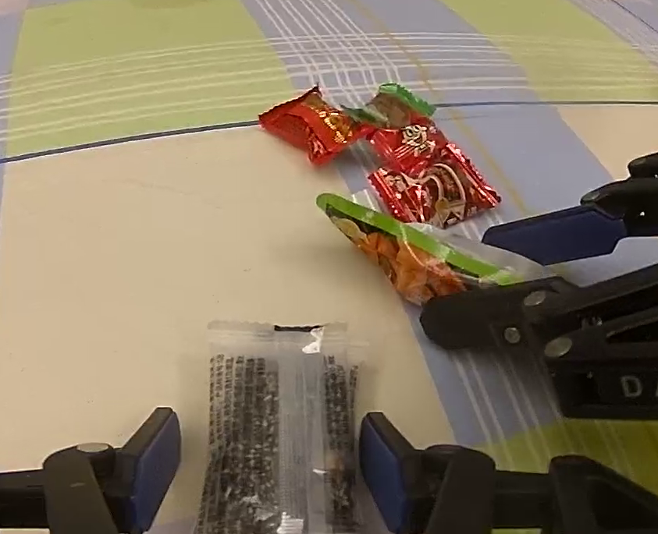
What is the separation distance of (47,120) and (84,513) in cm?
23.5

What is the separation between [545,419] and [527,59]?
257 mm

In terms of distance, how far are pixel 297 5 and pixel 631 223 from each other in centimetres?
26.9

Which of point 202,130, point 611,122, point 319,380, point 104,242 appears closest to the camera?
point 319,380

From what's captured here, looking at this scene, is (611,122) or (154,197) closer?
(154,197)

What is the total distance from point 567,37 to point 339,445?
1.228 feet

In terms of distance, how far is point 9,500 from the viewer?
8.2cm

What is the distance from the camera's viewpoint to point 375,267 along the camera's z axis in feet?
0.719

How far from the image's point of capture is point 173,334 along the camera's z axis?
0.619 feet

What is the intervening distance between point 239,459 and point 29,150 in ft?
0.606

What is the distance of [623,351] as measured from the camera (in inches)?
4.54

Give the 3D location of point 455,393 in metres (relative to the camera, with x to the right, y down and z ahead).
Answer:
(0.042, 0.041, 0.187)

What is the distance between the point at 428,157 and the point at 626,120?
168 millimetres

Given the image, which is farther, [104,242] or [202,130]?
[202,130]

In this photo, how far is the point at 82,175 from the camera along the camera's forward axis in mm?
234

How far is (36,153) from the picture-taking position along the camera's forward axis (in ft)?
0.786

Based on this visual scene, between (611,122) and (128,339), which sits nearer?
(128,339)

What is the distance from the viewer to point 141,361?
181mm

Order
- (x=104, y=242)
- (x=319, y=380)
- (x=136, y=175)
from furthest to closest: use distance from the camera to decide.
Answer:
(x=136, y=175) > (x=104, y=242) > (x=319, y=380)

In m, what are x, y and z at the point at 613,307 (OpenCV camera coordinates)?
(0.071, 0.010, 0.134)

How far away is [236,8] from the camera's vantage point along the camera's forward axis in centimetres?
35.1

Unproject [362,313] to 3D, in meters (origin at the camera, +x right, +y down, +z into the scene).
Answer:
(0.012, 0.016, 0.204)

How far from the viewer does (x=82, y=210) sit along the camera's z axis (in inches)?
8.69
